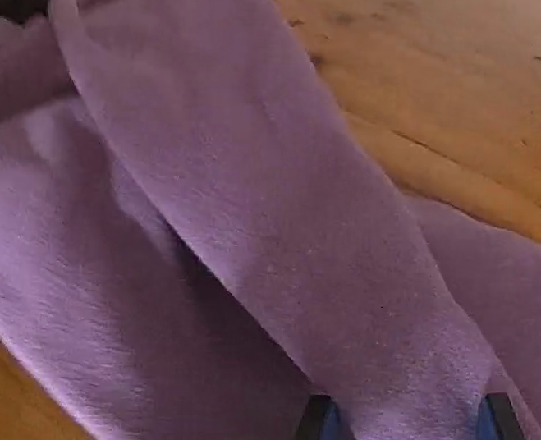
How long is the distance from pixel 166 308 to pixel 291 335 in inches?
1.34

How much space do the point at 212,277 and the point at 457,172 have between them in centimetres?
12.7

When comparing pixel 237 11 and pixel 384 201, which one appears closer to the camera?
pixel 384 201

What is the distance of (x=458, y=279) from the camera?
0.481 feet

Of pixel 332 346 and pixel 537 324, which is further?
pixel 537 324

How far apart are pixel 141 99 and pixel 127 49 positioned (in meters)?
0.03

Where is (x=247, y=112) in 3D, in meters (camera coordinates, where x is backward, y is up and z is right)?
(-0.148, 0.032, -0.008)

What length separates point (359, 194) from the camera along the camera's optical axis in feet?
0.44

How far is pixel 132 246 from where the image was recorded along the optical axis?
0.13 m

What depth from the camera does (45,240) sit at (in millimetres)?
125

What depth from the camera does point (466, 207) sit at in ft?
0.64

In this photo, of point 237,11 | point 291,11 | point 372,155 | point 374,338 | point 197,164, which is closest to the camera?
point 374,338

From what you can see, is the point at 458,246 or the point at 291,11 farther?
the point at 291,11

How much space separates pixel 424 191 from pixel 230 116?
3.62 inches

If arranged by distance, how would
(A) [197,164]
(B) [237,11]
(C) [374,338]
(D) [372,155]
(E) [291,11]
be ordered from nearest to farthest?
(C) [374,338] → (A) [197,164] → (B) [237,11] → (D) [372,155] → (E) [291,11]

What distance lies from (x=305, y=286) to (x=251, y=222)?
21 millimetres

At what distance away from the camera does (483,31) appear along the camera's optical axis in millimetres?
328

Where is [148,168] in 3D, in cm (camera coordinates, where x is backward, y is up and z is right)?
(-13.4, 1.4, -3.4)

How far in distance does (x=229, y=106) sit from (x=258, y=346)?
7.0 centimetres

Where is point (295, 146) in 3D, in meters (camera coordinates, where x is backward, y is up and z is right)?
(-0.142, 0.021, 0.007)

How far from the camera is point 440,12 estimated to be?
340mm

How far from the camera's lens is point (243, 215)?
0.13m

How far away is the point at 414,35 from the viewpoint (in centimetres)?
30.3
